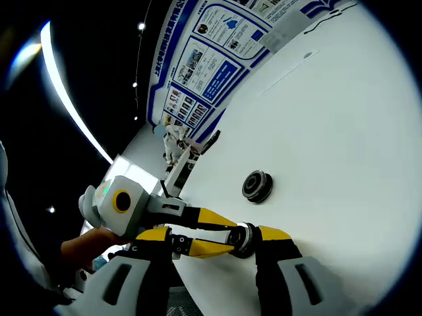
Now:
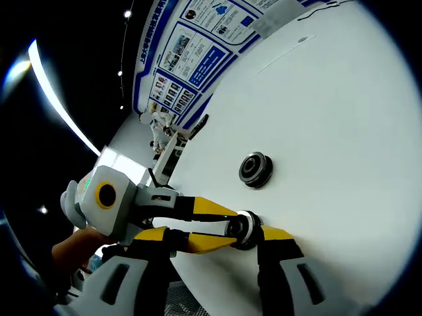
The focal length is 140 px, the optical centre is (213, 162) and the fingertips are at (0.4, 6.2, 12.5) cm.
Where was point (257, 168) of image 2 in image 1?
[258, 184]
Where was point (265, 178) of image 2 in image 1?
[265, 193]
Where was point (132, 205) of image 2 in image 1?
[144, 211]
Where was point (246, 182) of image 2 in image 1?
[248, 197]
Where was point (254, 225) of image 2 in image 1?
[250, 235]
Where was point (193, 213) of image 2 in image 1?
[198, 222]
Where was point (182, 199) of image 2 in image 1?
[189, 209]
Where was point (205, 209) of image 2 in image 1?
[208, 219]
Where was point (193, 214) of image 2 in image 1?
[198, 222]
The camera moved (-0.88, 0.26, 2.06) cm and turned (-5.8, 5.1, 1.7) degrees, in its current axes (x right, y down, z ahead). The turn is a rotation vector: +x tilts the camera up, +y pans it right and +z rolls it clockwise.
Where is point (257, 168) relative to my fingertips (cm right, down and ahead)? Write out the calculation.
Match in image 1: (258, 184)
Lens distortion: small
Corrected for the turn = (258, 184) rotated by (5.8, -5.1, -1.7) degrees = (245, 168)
Disparity in x = 245 − 257 = -12 px
Pixels from centre = 245 − 213 = 32 px
Depth = (focal length × move right − pixels from centre × move ahead) ÷ disparity = (140 × (-0.88) − 32 × 2.06) ÷ (-12) = (-123.2 − 65.92) ÷ (-12) = -189.12 ÷ (-12) = 15.8 cm
Right of the camera ≈ 5.1 cm
Down from the camera ≈ 0.6 cm
From the fingertips = (right, down, depth) − fingertips = (5.1, 0.6, 15.8) − (0.4, 6.2, 12.5) = (4.7, -5.6, 3.3) cm
Is that point where the fingertips would close? no
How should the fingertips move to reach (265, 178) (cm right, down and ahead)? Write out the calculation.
Match in image 1: (265, 193)
Lens distortion: too large to triangulate
Depth ≈ 15.0 cm
Right of the camera ≈ 5.9 cm
Down from the camera ≈ 1.7 cm
From the fingertips = (right, down, depth) − fingertips = (5.9, 1.7, 15.0) − (0.4, 6.2, 12.5) = (5.5, -4.5, 2.5) cm
Is that point where the fingertips would close? no
